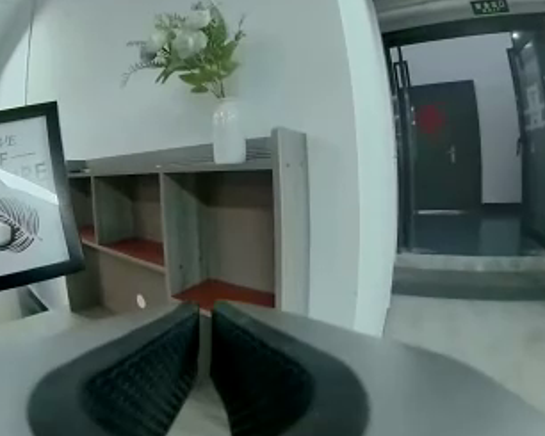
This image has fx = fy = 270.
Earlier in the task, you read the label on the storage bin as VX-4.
[request] depth of the surface at (31, 232)
In millimetres, please. Answer in a sentence.
[reply] Seen from the camera, the surface at (31, 232) lies at a depth of 210mm.
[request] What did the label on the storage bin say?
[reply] The storage bin's label said VX-4.
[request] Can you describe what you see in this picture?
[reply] Beyond my dark gripper fingers there is a grey shelving unit with a white vase of flowers on top, a black-framed picture on the left, and an open doorway on the right leading to a dark door.
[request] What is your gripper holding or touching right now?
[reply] My gripper doesn't appear to be holding anything.
[request] What depth does the camera see the surface at (417, 96) at, in millimetres? Answer in a sentence.
[reply] The surface at (417, 96) sits 2908mm from the camera.
[request] Find the depth of the shelf at (200, 203). In millimetres, please. Answer in a sentence.
[reply] The camera sees the shelf at (200, 203) at a depth of 610mm.
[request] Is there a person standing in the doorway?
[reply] No, nobody is there.
